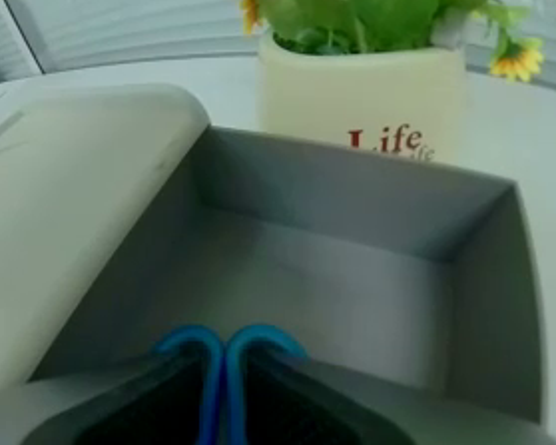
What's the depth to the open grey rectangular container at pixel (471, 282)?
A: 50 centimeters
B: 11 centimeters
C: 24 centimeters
B

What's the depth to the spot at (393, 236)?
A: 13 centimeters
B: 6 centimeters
A

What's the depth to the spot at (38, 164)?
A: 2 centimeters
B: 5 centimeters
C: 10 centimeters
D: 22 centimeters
C

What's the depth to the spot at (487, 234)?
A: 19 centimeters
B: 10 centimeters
B

